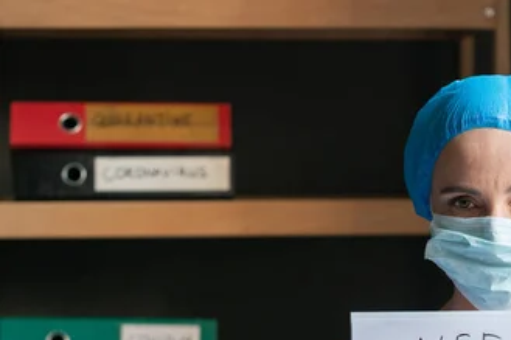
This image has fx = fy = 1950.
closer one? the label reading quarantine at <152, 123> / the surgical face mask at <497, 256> The surgical face mask.
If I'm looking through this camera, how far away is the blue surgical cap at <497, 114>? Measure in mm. 2128 mm from the camera.
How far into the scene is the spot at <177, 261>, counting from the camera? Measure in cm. Roughly 321.9 cm.
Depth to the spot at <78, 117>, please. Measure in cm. The camera is 283.7 cm from the spot at <78, 117>.
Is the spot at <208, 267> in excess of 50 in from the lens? Yes.
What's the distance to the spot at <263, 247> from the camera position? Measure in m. Around 3.237 m.
